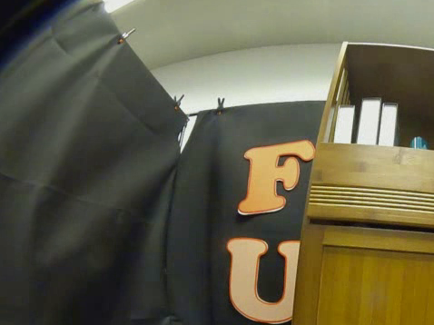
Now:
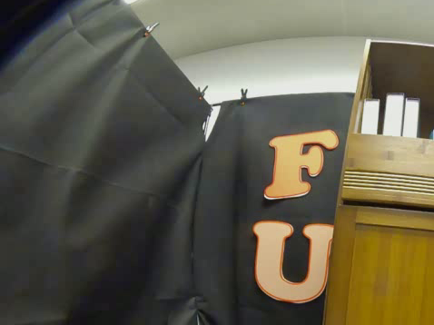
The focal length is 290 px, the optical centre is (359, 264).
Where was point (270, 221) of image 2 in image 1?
[244, 237]
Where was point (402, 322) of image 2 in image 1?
out of view
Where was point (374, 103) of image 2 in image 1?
[349, 110]
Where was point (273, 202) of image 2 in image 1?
[247, 218]
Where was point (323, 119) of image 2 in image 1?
[301, 129]
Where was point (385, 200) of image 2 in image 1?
[356, 218]
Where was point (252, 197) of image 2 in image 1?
[226, 212]
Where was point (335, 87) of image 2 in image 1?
[315, 95]
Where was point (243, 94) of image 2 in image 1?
[220, 104]
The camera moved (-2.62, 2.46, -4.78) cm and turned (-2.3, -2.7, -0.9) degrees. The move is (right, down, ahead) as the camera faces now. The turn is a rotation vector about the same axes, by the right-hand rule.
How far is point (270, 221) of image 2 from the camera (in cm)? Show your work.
Same point in image 1: (244, 237)
Lens distortion: too large to triangulate
Depth by eye ≈ 104.3 cm
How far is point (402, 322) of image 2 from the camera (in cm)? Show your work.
Same point in image 1: out of view, so can't triangulate
Depth by eye ≈ 46.5 cm
